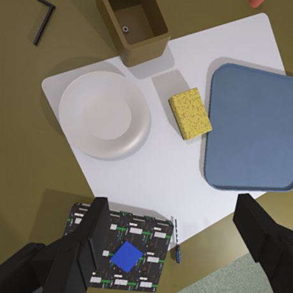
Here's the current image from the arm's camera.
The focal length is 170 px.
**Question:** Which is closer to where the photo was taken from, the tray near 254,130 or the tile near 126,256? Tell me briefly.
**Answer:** Going with the tile.

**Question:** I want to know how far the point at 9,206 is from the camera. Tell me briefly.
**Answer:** Close to 0.338 m.

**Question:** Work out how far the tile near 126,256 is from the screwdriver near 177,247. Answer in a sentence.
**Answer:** I get 0.114 m.

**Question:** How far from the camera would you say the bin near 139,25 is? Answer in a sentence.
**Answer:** That's 0.360 m.

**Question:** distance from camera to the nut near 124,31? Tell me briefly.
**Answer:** About 0.352 m from the camera.

